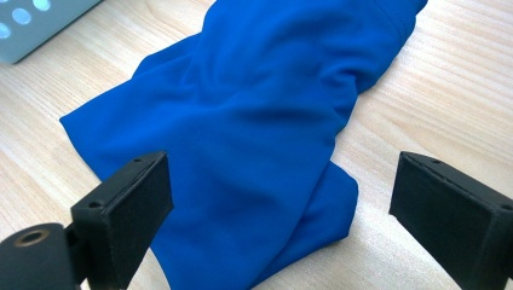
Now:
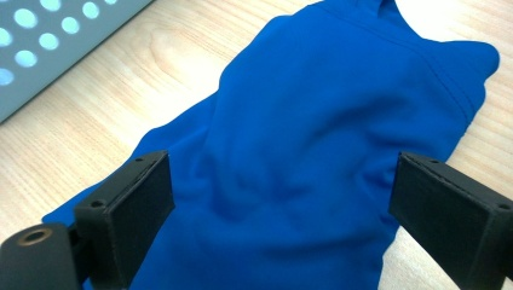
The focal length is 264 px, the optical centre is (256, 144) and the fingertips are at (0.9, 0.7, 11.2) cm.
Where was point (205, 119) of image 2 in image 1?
[192, 46]
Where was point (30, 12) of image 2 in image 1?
out of view
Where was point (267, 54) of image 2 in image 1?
out of view
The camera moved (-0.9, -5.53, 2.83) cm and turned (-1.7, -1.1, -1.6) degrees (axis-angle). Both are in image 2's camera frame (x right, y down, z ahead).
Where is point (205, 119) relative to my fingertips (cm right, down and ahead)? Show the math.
In image 1: (192, 46)
Lens distortion: small
Without the rotation = (192, 46) rotated by (1.7, 1.1, 1.6) degrees = (200, 36)
Shift in y = 36 − 119 = -83 px
Pixels from centre = 36 − 144 = -108 px
Depth = (focal length × move down − pixels from centre × move ahead) ÷ shift = (264 × (-5.53) − (-108) × 2.83) ÷ (-83) = (-1459.92 − (-305.64)) ÷ (-83) = -1154.28 ÷ (-83) = 13.9 cm
Right of the camera = (x − centre x) × depth ÷ focal length = (205 − 256) × 13.9 ÷ 264 = -2.7 cm
Down from the camera = (y − centre y) × depth ÷ focal length = (119 − 144) × 13.9 ÷ 264 = -1.3 cm
Offset = (right, down, depth) − fingertips = (-2.7, -1.3, 13.9) − (0.9, 0.7, 11.2) = (-3.6, -2.0, 2.7) cm
Between the fingers? no
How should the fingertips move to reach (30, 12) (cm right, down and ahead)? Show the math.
In image 1: out of view, so can't triangulate
Depth ≈ 13.3 cm
Right of the camera = (x − centre x) × depth ÷ focal length = (30 − 256) × 13.3 ÷ 264 = -11.4 cm
Down from the camera = (y − centre y) × depth ÷ focal length = (12 − 144) × 13.3 ÷ 264 = -6.7 cm
Offset = (right, down, depth) − fingertips = (-11.4, -6.7, 13.3) − (0.9, 0.7, 11.2) = (-12.3, -7.4, 2.1) cm
Between the fingers? no
